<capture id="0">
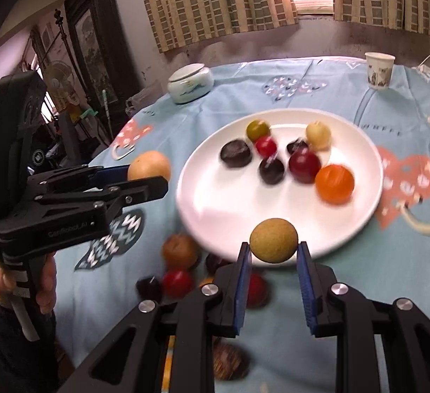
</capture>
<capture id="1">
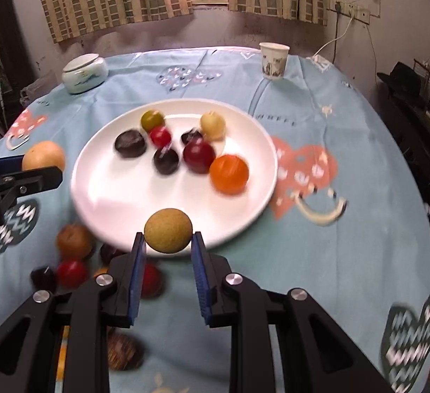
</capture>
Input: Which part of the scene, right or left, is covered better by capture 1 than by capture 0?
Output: Right
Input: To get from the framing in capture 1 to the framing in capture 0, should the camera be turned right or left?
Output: Left
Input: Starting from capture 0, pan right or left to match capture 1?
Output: Right
